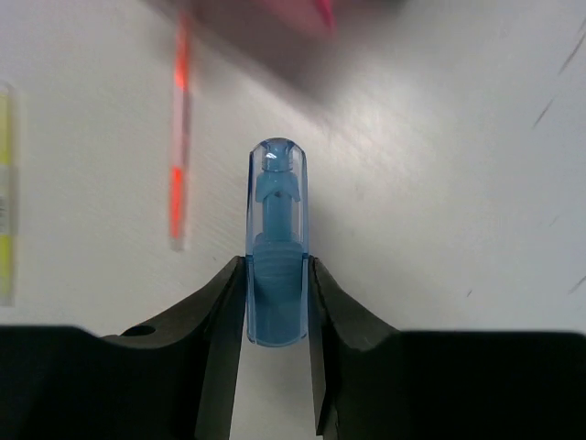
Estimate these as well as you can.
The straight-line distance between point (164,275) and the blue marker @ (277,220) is 14.0cm.
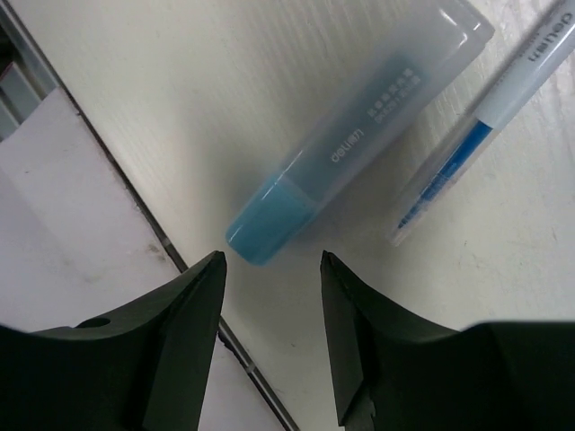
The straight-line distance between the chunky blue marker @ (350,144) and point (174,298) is 7.4cm.
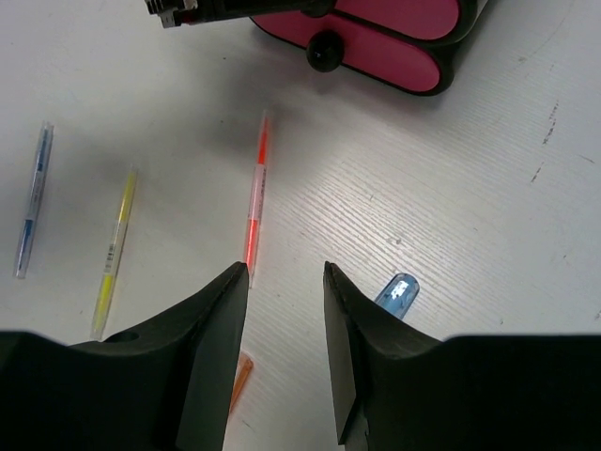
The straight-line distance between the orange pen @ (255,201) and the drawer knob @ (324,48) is 13.2cm.
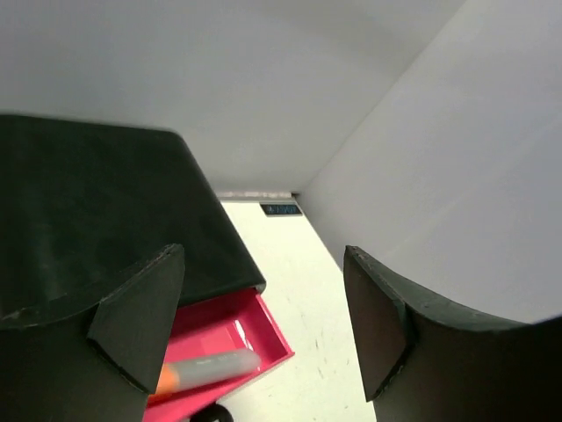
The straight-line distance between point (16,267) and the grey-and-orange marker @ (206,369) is 13.4cm.
